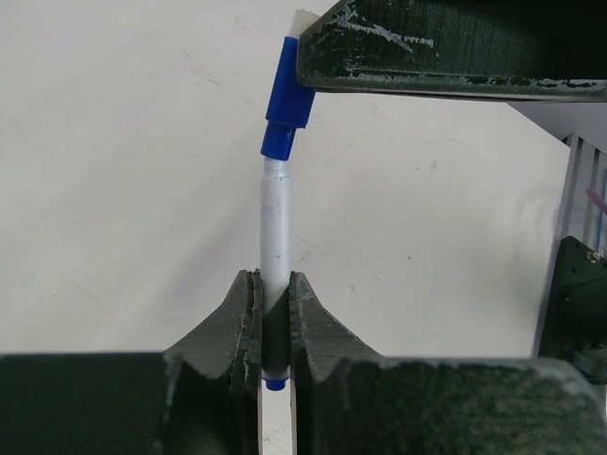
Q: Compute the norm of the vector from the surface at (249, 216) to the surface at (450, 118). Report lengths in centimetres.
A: Somewhere around 31.6cm.
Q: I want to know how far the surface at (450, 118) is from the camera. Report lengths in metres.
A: Close to 0.534m.
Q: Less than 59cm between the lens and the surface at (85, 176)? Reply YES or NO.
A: YES.
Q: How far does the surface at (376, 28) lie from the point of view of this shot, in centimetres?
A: The surface at (376, 28) sits about 10.6cm away.
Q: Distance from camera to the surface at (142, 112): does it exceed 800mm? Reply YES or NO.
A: NO.
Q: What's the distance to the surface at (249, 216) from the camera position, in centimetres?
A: Looks like 36.7cm.
